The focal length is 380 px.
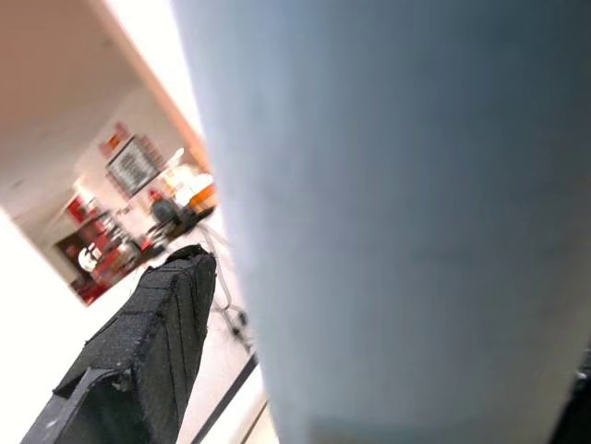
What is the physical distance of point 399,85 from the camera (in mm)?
35

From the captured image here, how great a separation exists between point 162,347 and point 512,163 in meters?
0.06

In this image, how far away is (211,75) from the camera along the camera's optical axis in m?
0.05

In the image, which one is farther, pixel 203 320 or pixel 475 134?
pixel 203 320

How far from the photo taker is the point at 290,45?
0.04m

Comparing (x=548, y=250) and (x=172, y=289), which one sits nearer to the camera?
(x=548, y=250)

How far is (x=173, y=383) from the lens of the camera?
70 millimetres

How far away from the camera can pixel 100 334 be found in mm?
67

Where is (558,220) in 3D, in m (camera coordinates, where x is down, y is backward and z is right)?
(0.000, -0.040, 0.028)

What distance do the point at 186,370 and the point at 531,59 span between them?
0.255 feet

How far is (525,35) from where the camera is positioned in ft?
0.11

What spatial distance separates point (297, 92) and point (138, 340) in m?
0.05

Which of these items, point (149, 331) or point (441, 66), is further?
point (149, 331)

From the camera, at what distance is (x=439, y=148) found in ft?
0.12

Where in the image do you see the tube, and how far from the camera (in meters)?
(405, 232), 0.041 meters

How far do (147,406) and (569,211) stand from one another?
66 mm

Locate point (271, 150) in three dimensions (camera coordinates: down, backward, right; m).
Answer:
(-0.008, -0.042, -0.003)

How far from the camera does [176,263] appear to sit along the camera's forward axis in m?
0.09
